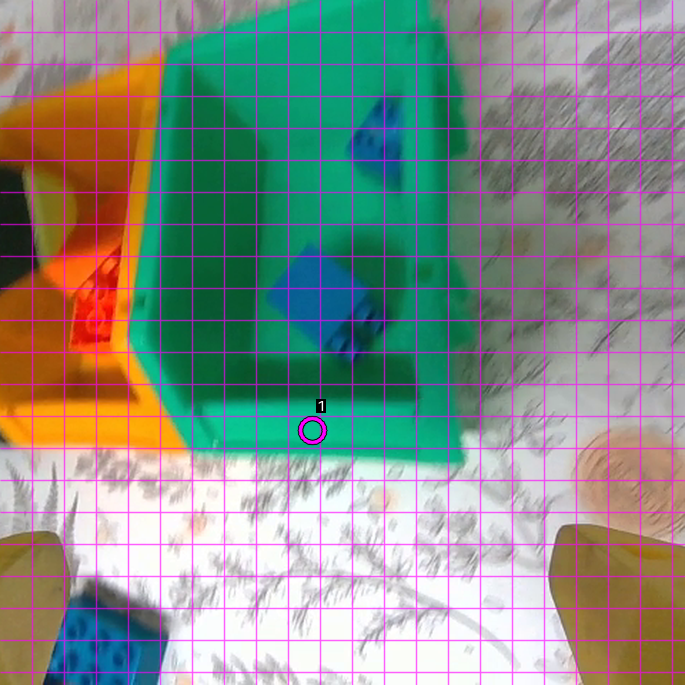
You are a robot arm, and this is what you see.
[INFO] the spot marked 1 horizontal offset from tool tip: Right by 0.4cm.
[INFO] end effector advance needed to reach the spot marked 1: 11.3cm.
